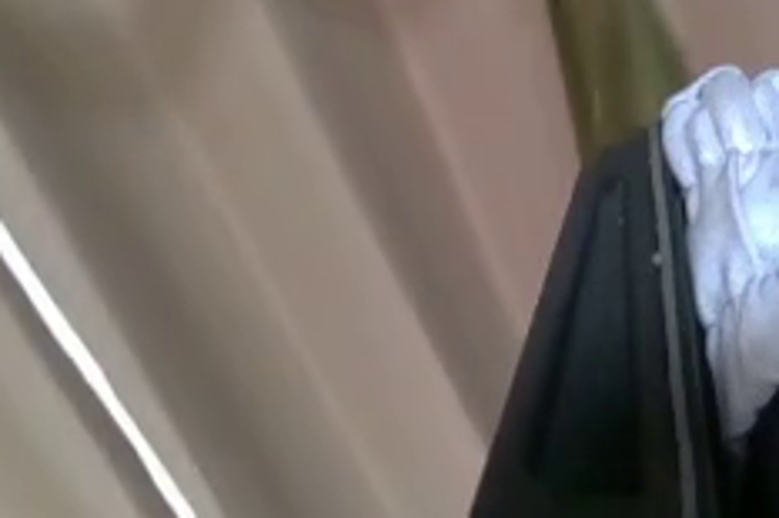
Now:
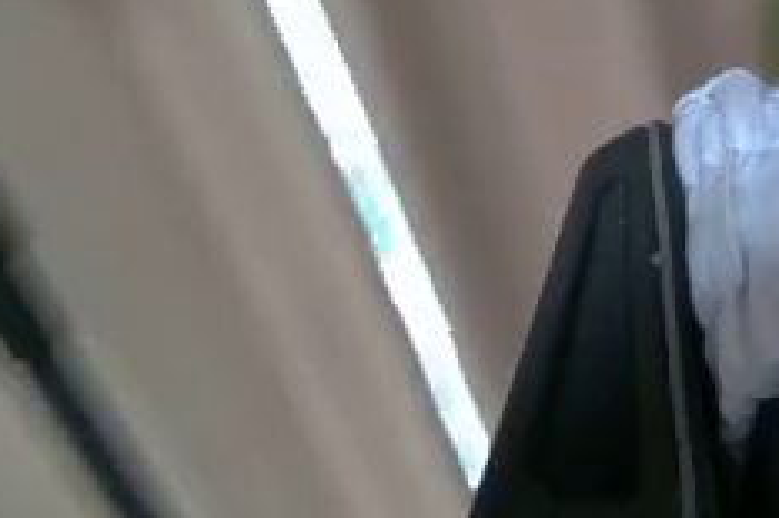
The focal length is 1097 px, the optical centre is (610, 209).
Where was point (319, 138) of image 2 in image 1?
[48, 376]
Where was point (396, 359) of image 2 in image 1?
out of view
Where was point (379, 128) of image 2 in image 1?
[112, 354]
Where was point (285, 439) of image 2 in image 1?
out of view
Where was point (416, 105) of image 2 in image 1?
[147, 323]
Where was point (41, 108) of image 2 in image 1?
out of view
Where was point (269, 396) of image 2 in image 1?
out of view
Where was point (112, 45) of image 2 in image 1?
out of view
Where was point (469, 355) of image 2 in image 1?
out of view
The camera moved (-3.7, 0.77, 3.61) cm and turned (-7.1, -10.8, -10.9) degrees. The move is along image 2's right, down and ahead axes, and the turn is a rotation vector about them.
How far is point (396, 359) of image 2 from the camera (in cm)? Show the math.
Same point in image 1: out of view, so can't triangulate
Depth ≈ 81.7 cm
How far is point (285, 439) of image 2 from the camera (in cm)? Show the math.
Same point in image 1: out of view, so can't triangulate
Depth ≈ 84.6 cm
